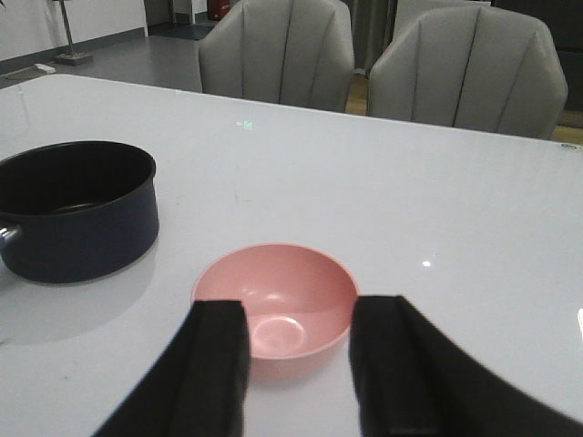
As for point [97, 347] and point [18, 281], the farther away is point [18, 281].
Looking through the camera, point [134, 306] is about 42.4 cm away.
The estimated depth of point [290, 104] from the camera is 143.1 cm.
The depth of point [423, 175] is 68.0 cm.
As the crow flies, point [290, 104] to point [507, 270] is 105.0 cm.
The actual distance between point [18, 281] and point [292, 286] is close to 27.2 cm.
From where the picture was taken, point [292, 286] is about 41.8 cm away.
